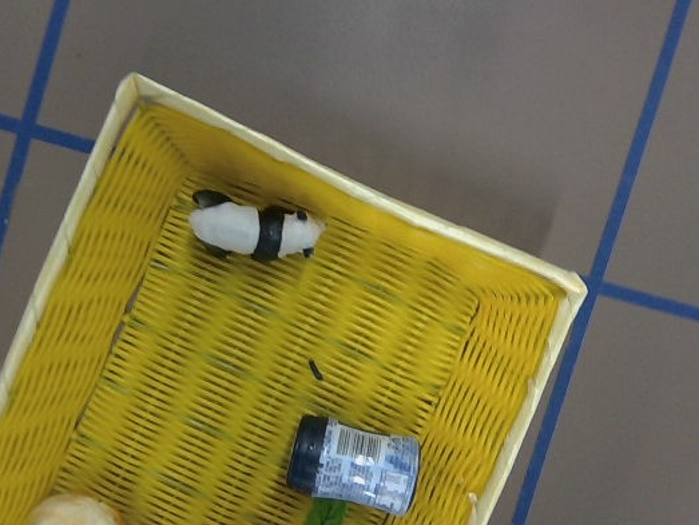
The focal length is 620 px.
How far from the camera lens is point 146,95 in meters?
0.347

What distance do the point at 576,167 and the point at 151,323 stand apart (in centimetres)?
31.0

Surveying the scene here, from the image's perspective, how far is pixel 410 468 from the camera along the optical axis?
38.2cm

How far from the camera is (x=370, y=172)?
421mm

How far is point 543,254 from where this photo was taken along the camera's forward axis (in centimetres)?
43.2

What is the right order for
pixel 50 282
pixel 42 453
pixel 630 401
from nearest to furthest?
pixel 50 282 < pixel 42 453 < pixel 630 401

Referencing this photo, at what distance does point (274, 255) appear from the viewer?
38.0 cm

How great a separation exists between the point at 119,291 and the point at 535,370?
0.264m

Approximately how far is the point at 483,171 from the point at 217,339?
0.215 meters

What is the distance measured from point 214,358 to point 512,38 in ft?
0.978

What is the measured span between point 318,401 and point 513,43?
10.99 inches

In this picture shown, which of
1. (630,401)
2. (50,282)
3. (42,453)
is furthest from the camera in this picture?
(630,401)

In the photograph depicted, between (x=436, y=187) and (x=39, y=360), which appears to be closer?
(x=39, y=360)

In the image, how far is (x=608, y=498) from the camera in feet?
1.473

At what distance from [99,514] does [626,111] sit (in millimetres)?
440

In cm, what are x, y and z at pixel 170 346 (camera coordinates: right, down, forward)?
(-12.0, 5.7, 41.4)

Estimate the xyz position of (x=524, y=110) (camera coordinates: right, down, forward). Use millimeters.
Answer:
(120, -105, 423)

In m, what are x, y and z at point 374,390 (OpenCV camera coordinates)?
(0.017, 0.088, 0.425)

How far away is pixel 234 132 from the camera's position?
345mm

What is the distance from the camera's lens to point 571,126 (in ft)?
1.398

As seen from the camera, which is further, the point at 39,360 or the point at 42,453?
the point at 42,453

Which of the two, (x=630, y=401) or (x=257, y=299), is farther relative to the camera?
(x=630, y=401)

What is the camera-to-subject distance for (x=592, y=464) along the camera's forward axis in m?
0.446
